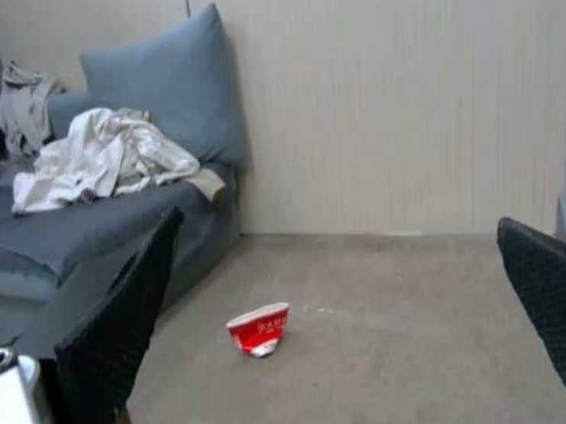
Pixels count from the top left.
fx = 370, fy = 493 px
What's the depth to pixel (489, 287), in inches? 38.6in, roughly.
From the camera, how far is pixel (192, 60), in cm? Maybe 136.5cm.
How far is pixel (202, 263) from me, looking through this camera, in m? The camera is 1.344m from pixel (202, 263).
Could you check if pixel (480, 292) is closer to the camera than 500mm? No.
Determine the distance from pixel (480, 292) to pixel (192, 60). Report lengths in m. Roughly 1.094m in a straight line.
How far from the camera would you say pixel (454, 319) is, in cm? Roughly 89.6cm.
